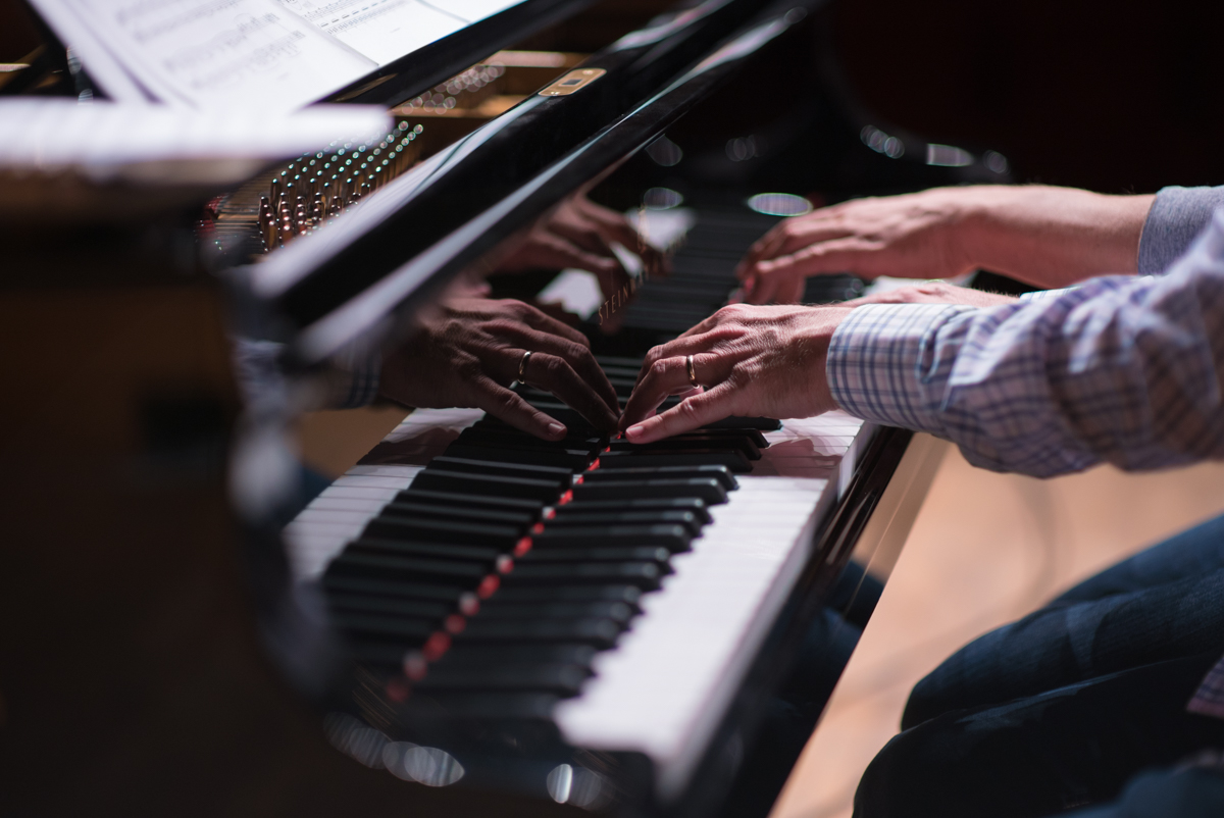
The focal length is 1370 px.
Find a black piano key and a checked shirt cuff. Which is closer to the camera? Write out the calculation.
Black piano key: at (504, 678), depth ≈ 70.5 cm
Checked shirt cuff: at (893, 364), depth ≈ 87.4 cm
Depths: 70.5 < 87.4
Answer: black piano key
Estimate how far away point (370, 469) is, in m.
0.844
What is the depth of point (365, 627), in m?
0.736
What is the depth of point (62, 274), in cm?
68.9
